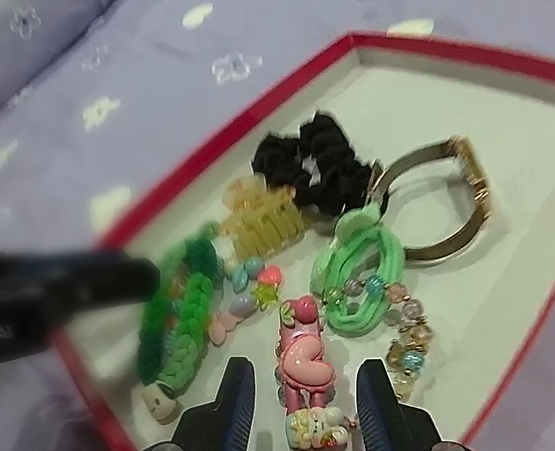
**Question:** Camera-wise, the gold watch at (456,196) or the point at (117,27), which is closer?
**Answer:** the gold watch at (456,196)

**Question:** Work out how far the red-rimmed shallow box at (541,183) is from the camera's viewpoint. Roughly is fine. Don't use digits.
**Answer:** nineteen centimetres

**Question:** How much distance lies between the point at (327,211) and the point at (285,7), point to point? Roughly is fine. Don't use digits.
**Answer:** twenty-six centimetres

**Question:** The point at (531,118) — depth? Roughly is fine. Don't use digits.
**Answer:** twenty-two centimetres

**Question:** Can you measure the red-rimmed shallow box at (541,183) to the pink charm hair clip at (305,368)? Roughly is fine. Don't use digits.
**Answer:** fourteen centimetres

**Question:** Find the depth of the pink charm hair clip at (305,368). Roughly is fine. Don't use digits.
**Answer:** fifteen centimetres

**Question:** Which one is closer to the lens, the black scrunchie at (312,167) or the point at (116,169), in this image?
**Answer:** the black scrunchie at (312,167)

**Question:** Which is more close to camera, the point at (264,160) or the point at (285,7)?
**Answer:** the point at (264,160)

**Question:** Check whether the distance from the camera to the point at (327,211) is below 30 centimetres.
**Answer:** yes

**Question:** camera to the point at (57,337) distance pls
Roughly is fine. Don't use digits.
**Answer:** twenty centimetres

